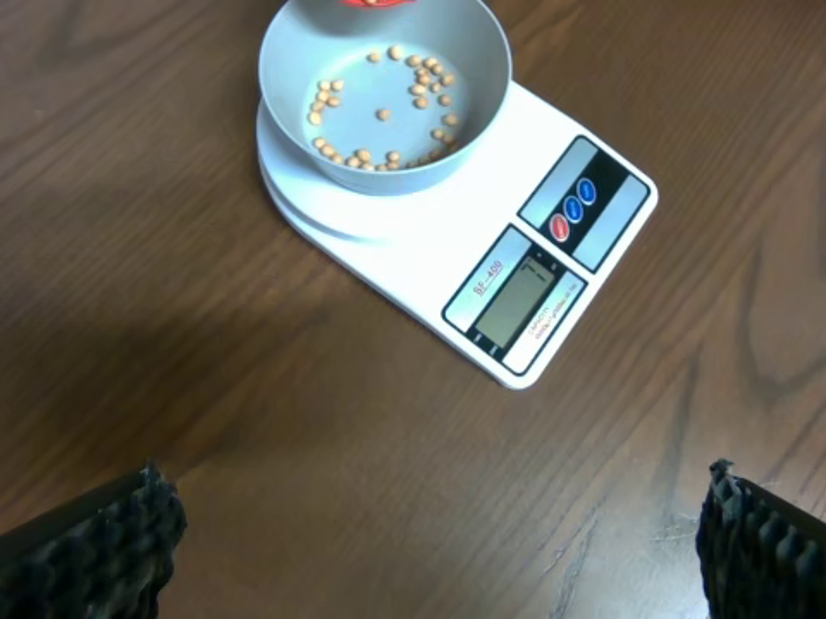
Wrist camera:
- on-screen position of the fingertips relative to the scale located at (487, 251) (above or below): below
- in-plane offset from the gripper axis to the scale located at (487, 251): right by 24 mm and down by 35 mm
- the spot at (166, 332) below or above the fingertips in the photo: above
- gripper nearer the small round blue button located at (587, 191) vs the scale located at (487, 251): scale
